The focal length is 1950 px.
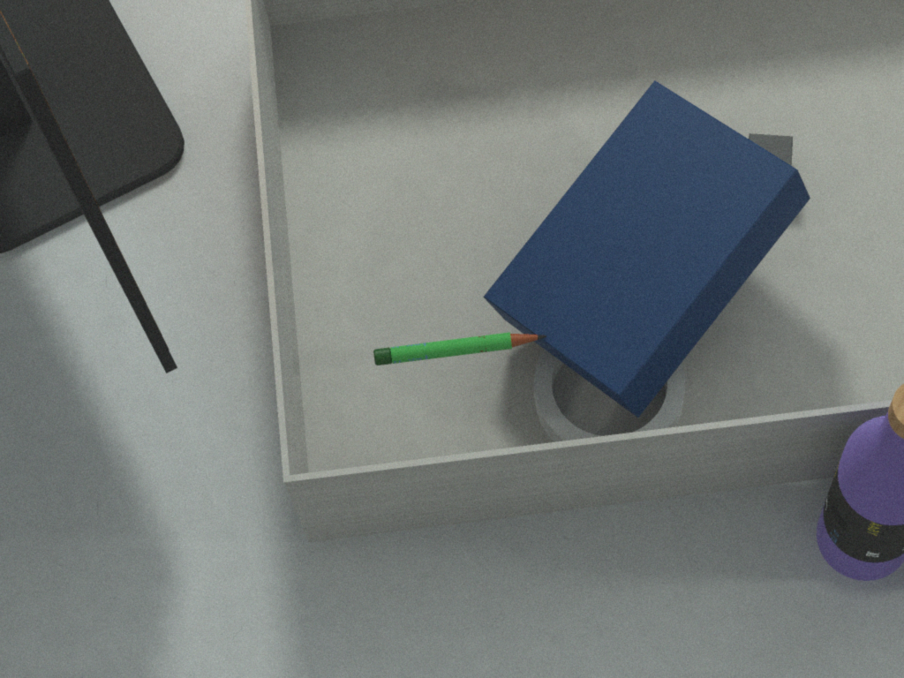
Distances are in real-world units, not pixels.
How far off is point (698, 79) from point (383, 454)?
35.6 centimetres

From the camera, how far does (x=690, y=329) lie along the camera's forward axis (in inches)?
48.74

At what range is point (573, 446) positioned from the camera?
116.6cm

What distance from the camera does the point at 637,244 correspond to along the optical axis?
1.24 meters

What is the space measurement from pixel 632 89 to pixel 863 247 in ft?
0.66

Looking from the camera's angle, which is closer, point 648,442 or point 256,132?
point 648,442

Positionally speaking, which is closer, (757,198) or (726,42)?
(757,198)

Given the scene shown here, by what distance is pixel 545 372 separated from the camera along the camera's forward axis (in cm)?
128.6

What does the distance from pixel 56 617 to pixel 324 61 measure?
1.452 ft

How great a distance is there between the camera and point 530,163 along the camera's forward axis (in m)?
1.38

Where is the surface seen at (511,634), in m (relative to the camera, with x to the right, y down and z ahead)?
(0.038, 0.188, 1.245)

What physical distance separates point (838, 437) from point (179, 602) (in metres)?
0.43

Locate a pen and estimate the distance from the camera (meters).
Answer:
[451,348], 1.236 meters

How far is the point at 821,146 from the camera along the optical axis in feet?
4.49

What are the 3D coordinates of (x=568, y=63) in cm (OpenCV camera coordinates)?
(8.4, -19.9, 140.6)

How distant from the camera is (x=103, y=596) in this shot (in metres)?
1.27

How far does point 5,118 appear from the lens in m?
1.39

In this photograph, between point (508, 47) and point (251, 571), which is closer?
point (251, 571)
